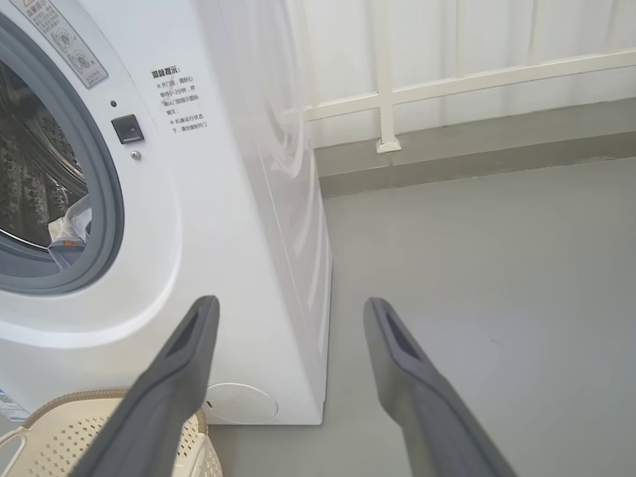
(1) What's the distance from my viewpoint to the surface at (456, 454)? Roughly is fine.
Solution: ~6 centimetres.
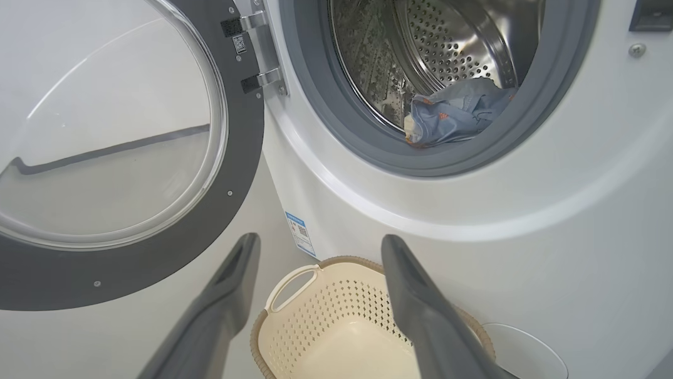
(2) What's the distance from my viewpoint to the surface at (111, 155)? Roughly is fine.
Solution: ~39 centimetres.
